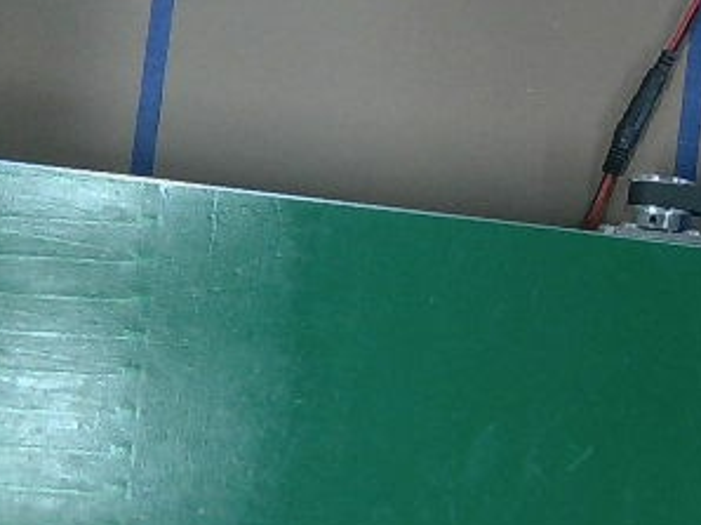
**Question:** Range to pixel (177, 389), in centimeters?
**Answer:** Roughly 44 cm.

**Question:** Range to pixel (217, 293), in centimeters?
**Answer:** Roughly 44 cm.

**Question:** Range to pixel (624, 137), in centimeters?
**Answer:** Roughly 47 cm.

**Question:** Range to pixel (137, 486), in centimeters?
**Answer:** Roughly 44 cm.

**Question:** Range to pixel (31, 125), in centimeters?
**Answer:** Roughly 52 cm.

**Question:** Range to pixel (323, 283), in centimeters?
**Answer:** Roughly 43 cm.

